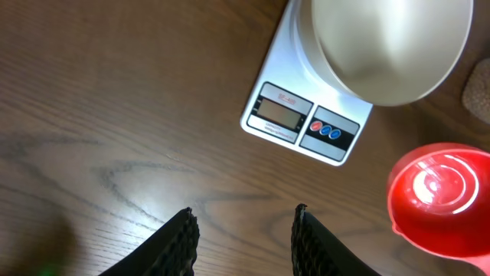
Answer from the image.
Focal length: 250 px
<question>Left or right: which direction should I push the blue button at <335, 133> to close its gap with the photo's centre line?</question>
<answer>Left</answer>
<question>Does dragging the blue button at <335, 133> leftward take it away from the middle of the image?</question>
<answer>No</answer>
